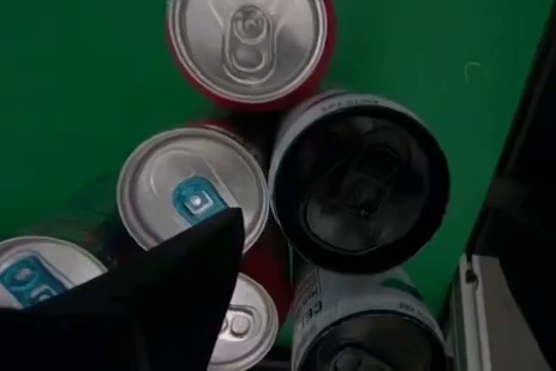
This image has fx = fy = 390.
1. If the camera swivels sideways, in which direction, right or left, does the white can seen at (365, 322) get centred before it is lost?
Right
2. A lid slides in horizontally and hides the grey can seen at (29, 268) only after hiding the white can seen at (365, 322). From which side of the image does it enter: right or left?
Right
